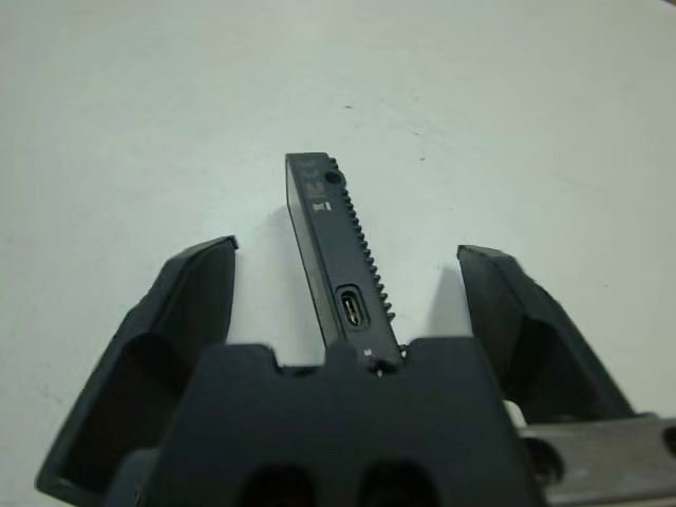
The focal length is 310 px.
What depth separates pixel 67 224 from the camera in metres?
0.128

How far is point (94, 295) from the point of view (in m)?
0.117

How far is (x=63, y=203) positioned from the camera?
131 mm

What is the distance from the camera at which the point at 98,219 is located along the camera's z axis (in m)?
0.130

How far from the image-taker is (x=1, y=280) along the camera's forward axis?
11.5 cm
